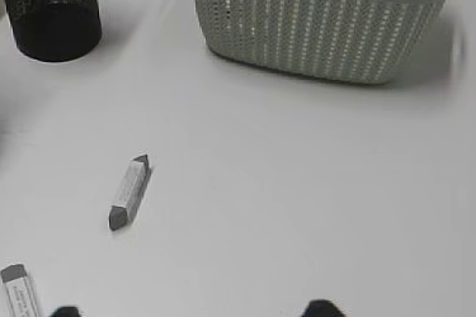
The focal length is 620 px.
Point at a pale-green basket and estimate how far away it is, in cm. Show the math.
Location: (325, 6)
Edge pixels: (197, 13), (438, 13)
Apparent size = 438 − 197 = 241 px
Real size ≈ 18.1 cm
Depth = focal length × real size ÷ apparent size = 620 × 18.1 ÷ 241 = 46.6 cm
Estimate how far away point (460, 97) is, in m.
0.498
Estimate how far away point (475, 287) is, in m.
0.384
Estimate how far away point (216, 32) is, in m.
0.504
